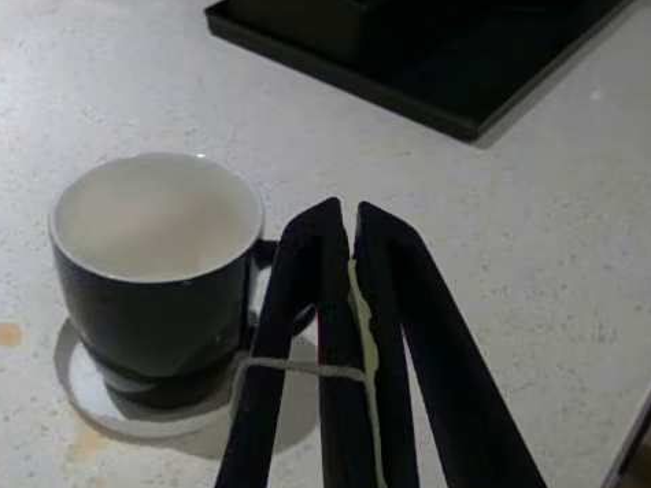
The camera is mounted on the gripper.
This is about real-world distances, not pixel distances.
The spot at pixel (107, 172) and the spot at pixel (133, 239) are 3.2 centimeters apart.
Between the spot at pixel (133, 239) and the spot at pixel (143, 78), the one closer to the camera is the spot at pixel (133, 239).
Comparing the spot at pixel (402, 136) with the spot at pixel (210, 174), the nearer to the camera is the spot at pixel (210, 174).
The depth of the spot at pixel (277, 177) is 56.3 centimeters.
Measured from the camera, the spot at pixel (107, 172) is 39.9 centimeters away.
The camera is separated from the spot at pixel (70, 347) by 44.4 centimeters.
